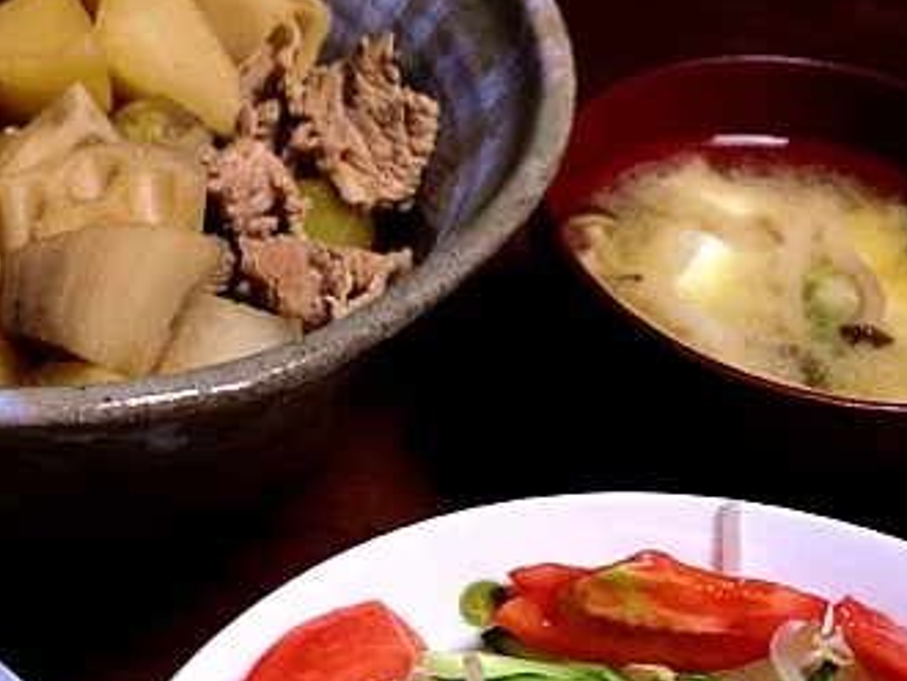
Could you tell me whether the braised pork slice near (x=366, y=127) would fit into a gap 2.8 in wide?
Yes.
Quick check: the bamboo shoot piece near (x=105, y=292) wider than 0.44 in?
Yes.
Sanity check: how long is the bamboo shoot piece near (x=105, y=292) really?
1.5 in.
